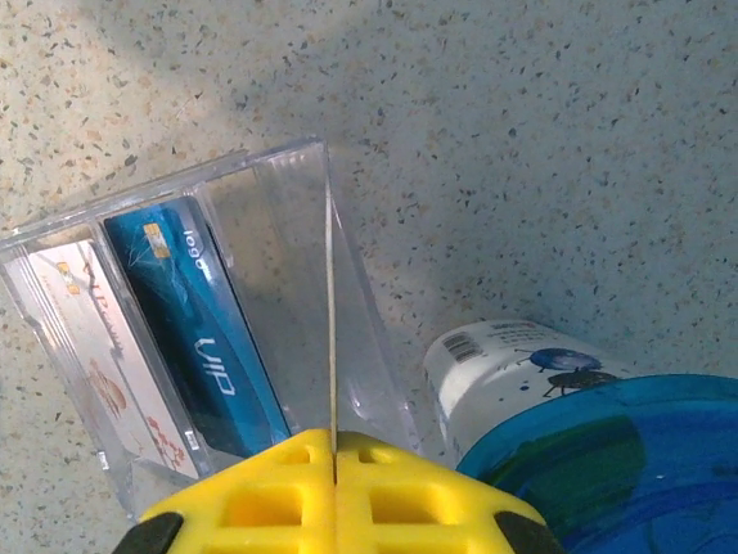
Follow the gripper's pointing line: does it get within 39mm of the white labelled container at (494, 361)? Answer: No.
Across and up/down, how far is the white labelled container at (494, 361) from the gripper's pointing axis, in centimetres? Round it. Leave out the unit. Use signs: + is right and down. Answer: 5, 3
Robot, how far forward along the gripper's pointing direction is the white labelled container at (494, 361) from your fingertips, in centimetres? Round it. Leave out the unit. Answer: 7
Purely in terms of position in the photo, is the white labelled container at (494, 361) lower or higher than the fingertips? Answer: Higher.
